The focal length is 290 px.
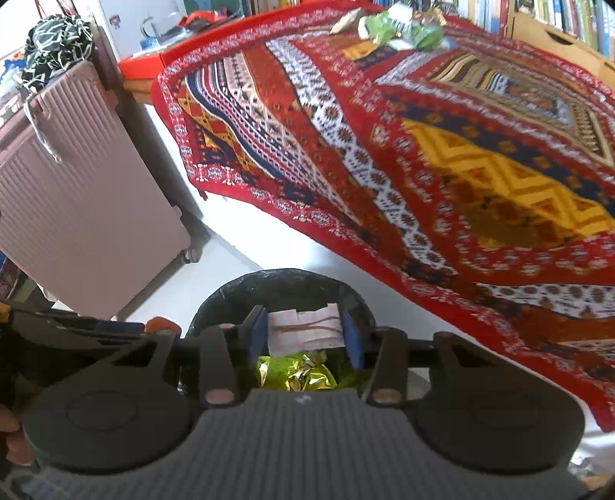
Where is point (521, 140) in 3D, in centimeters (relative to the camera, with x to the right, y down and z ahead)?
(17.2, -8.5, 16.9)

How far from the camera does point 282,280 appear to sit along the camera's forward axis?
18.72 inches

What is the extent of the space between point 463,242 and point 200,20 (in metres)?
0.62

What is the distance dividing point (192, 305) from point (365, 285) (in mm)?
660

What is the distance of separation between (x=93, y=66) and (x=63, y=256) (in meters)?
0.51

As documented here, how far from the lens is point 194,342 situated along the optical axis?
0.283 ft

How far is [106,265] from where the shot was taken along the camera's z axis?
0.73 metres

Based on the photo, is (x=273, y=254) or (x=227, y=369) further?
(x=273, y=254)

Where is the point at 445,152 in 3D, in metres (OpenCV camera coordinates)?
(0.104, -0.069, 0.186)

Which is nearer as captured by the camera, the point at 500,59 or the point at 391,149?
the point at 391,149

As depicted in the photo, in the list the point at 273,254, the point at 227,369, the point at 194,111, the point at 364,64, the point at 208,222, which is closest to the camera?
the point at 227,369

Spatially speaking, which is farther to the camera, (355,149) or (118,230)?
(118,230)

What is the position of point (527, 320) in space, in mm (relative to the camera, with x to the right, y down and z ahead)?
(216, 71, 209)

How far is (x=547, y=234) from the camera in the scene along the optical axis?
14.9cm

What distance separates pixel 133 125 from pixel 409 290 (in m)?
0.81

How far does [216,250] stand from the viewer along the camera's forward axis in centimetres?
101.4

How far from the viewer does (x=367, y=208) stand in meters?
0.28

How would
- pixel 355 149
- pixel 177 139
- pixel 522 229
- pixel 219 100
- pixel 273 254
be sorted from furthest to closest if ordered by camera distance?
pixel 273 254 > pixel 177 139 > pixel 219 100 > pixel 355 149 > pixel 522 229

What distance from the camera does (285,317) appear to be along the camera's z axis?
0.13 m

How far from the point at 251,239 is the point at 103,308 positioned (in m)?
0.59

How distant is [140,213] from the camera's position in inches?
29.57

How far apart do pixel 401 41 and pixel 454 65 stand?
0.289 feet

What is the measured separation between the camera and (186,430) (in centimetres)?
4.4
